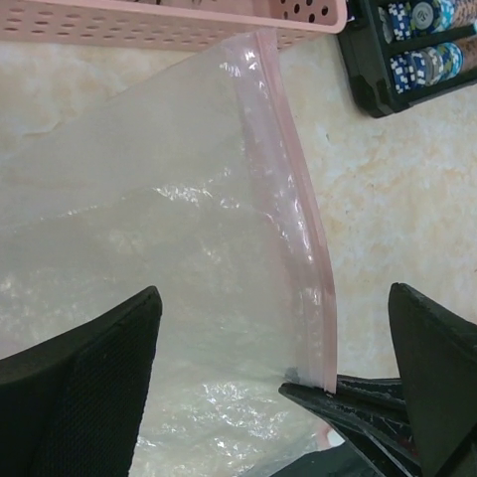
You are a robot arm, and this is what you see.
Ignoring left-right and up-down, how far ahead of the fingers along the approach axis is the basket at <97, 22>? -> about 19 cm
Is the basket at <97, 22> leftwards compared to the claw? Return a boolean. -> true
